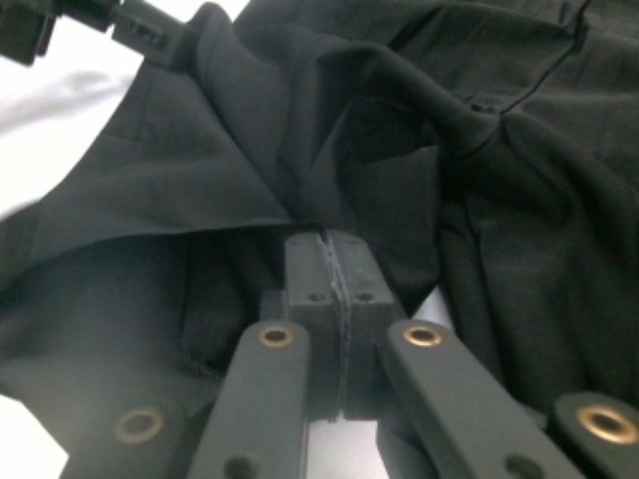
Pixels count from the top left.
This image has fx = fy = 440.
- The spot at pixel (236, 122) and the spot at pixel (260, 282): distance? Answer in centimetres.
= 7.5
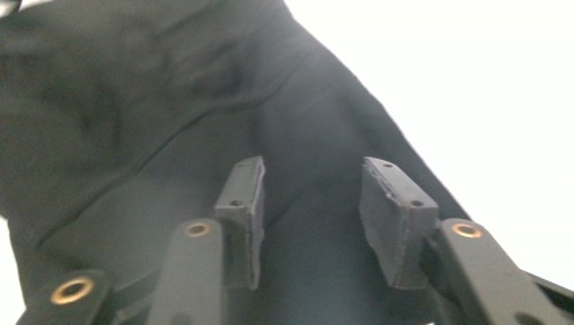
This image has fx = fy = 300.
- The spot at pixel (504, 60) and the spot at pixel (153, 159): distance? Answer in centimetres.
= 23.5
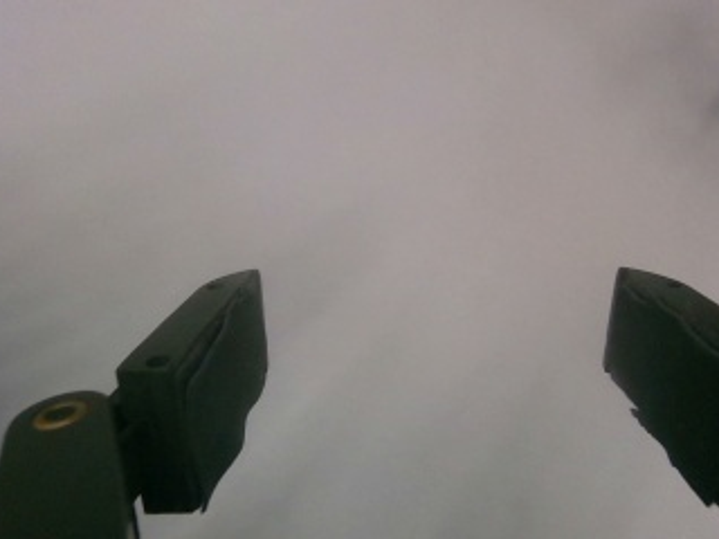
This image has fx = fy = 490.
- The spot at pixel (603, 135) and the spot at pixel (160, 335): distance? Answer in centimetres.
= 27.9
